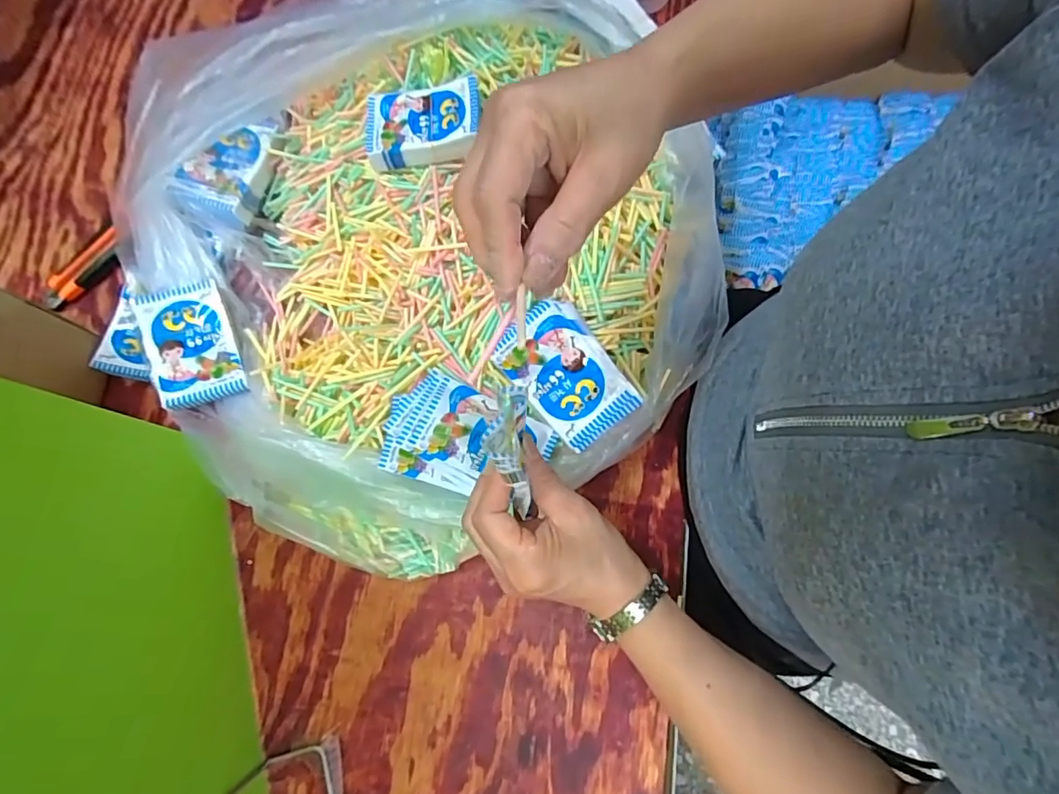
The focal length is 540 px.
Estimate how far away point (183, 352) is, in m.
0.48
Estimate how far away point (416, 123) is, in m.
0.49
